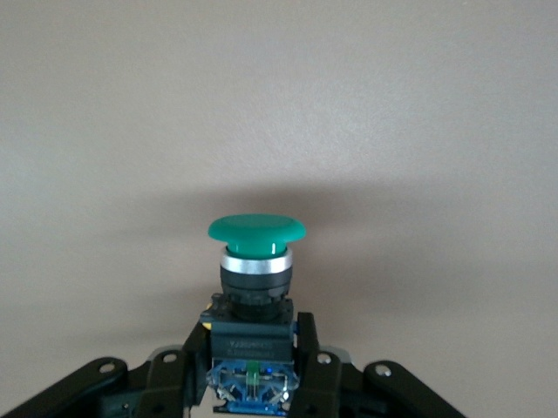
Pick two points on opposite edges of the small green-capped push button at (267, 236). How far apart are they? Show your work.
True span ~ 3.7 cm
Opposite edges: (211, 236), (302, 236)
Apparent span = 302 - 211 = 91 px
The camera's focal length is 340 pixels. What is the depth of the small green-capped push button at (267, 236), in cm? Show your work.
Distance = focal length * true span / apparent span = 340 * 3.7 / 91 = 13.8 cm
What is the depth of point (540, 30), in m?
0.204
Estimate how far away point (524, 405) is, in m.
0.235
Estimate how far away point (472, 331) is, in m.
0.230
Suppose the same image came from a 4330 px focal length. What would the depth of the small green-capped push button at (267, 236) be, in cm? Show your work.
Distance = focal length * true span / apparent span = 4330 * 3.7 / 91 = 176.1 cm
